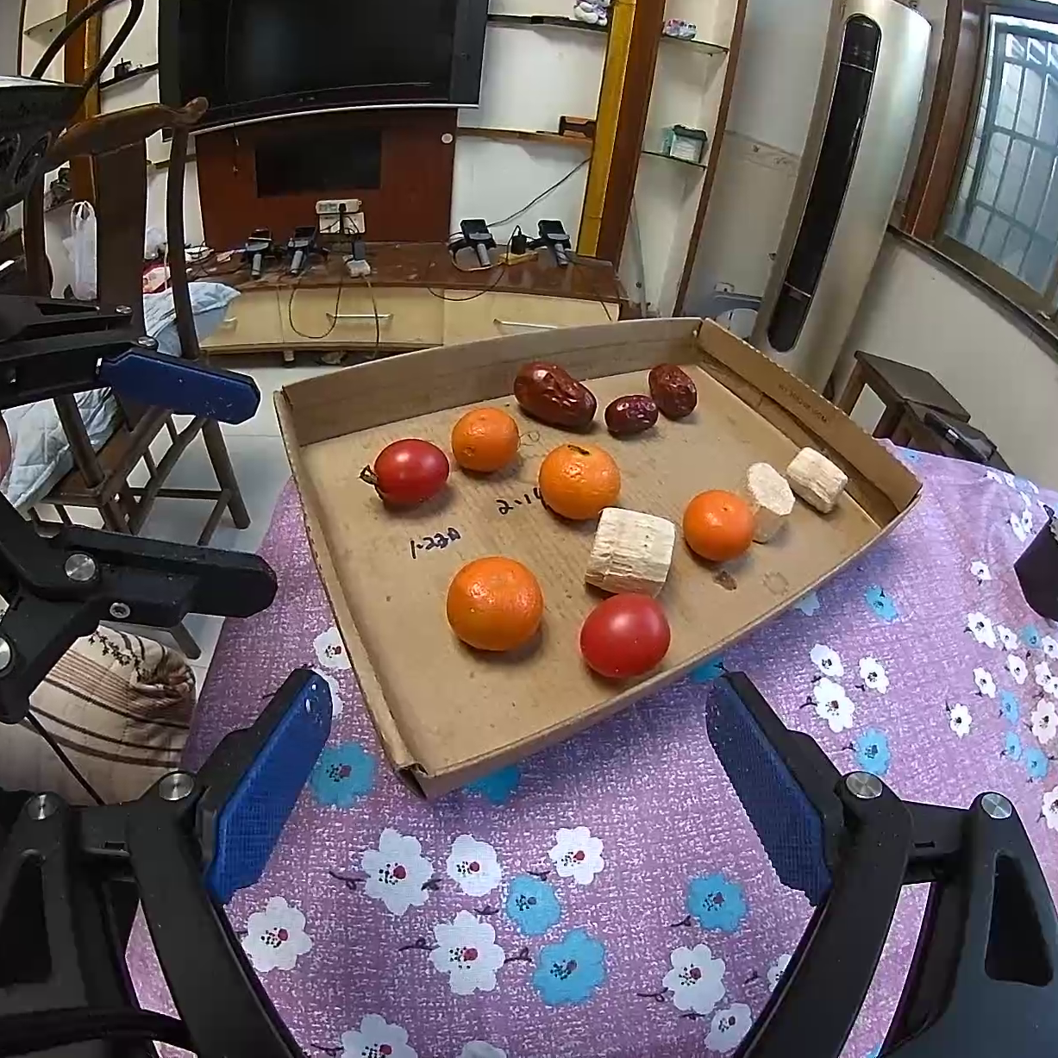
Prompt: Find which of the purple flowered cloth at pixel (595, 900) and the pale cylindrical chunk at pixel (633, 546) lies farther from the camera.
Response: pale cylindrical chunk

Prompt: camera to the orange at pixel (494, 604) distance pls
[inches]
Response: 7

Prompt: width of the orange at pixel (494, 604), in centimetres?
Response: 3

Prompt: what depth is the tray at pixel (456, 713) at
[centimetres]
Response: 18

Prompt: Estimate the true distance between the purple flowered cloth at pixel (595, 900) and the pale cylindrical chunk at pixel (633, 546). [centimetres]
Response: 13

